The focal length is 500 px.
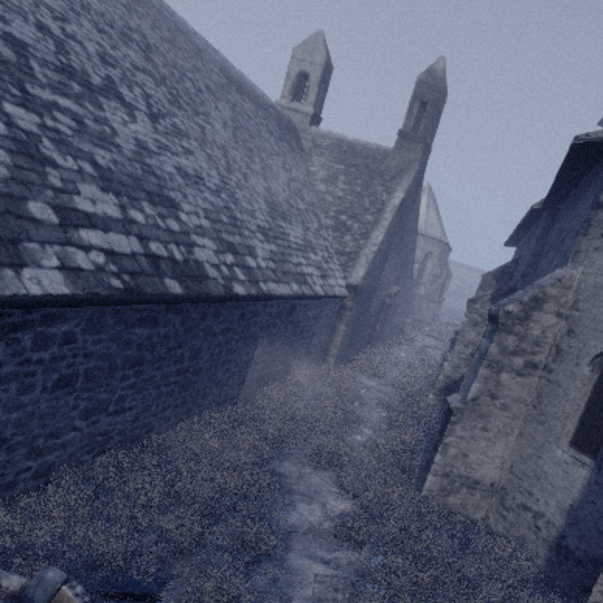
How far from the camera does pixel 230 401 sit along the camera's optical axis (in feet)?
36.7

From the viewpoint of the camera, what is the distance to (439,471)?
28.7ft

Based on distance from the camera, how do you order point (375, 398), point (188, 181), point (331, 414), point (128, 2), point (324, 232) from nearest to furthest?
1. point (188, 181)
2. point (331, 414)
3. point (128, 2)
4. point (375, 398)
5. point (324, 232)

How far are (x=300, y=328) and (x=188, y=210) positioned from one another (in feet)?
17.6

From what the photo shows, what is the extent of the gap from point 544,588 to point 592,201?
676 cm

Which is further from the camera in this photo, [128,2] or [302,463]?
[128,2]

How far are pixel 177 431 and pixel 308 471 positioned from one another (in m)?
2.50

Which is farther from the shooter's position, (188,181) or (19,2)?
(188,181)

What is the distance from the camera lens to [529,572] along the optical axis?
7.19 metres

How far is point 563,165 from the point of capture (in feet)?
32.4

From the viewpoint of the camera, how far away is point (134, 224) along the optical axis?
7.88 metres

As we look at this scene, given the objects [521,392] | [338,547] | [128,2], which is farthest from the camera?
[128,2]

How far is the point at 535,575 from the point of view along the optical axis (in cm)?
742

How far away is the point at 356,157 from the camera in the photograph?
894 inches

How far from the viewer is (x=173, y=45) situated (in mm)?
14639

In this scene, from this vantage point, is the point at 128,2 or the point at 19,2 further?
the point at 128,2

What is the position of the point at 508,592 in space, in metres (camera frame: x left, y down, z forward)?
(-3.11, 4.37, 6.61)

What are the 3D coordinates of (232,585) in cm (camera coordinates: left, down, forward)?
(76, 319, 539)

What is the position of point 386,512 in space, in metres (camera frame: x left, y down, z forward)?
(-1.47, 3.63, 8.05)

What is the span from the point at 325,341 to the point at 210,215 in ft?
24.7

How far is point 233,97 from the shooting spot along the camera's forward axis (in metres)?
17.3

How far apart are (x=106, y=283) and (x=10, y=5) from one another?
485cm

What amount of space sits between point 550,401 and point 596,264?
2501 mm
